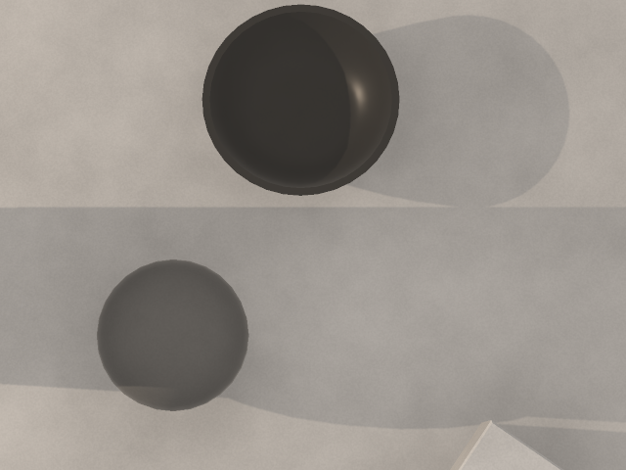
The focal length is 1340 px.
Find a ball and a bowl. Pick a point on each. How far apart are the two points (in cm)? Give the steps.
Ball: at (172, 335), depth ≈ 47.5 cm
Bowl: at (300, 100), depth ≈ 54.4 cm
Gap in the image plane ≈ 10.1 cm
Depth gap = 54.4 - 47.5 = 6.9 cm
Distance = √(gap in the image plane² + depth gap²) = √(10.1² + 6.9²) = 12.2 cm
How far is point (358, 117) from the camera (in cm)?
54.1
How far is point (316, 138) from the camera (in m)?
0.541
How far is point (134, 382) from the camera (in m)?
0.483
